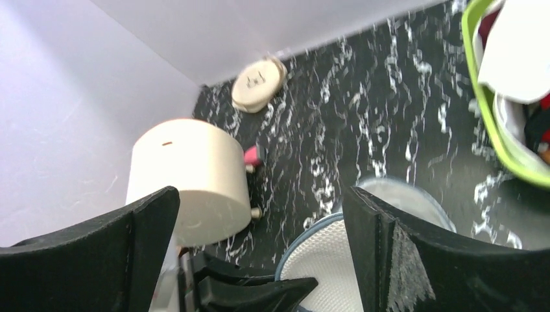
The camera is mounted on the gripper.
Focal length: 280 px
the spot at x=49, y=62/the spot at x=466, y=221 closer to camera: spot at x=466, y=221
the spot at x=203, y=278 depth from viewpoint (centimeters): 24.5
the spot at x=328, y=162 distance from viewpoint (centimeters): 58.6
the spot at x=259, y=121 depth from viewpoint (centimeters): 78.2
